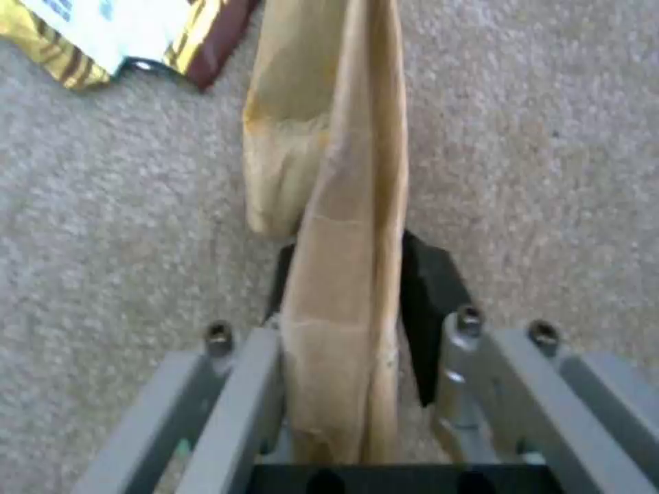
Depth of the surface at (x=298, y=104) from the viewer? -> about 126mm
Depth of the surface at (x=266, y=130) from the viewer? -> about 127mm
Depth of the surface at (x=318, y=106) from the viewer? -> about 124mm
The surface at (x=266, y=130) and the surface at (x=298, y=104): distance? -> about 14mm
